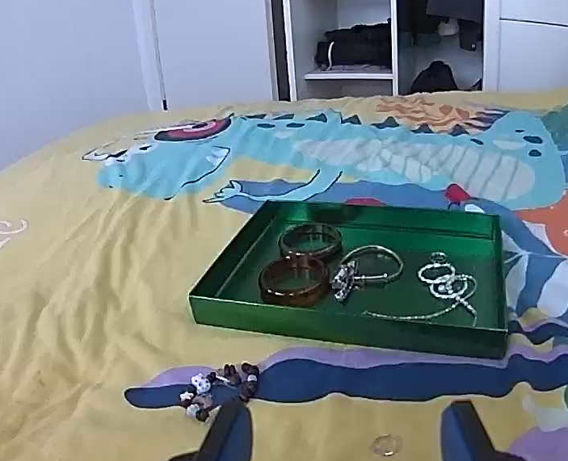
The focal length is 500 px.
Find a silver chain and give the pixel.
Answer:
(445,289)

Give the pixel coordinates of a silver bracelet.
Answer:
(371,265)

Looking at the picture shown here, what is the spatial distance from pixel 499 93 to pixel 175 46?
1852 millimetres

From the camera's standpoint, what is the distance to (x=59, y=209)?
824mm

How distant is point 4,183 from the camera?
1052 mm

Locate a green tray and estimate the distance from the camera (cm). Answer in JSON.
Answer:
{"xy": [347, 326], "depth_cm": 43.0}

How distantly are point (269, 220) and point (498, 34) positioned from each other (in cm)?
126.9

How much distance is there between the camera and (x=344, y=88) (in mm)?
1945

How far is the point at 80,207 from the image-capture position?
2.678 feet

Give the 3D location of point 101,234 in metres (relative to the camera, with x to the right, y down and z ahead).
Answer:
(-0.273, 0.002, 0.706)

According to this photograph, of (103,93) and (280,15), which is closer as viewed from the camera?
(280,15)

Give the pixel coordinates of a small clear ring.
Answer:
(388, 446)

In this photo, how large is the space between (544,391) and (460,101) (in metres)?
1.026

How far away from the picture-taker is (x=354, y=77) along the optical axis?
5.974ft

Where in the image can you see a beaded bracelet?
(217, 384)

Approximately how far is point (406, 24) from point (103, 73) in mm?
1614

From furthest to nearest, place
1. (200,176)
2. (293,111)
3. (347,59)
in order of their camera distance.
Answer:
1. (347,59)
2. (293,111)
3. (200,176)

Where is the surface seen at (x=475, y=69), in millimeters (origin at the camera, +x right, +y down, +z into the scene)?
(742, -659, 1806)

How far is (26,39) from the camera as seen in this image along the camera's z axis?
1.956m

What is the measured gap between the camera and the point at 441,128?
3.243ft

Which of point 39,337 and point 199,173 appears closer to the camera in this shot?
point 39,337

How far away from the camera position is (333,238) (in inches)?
23.75
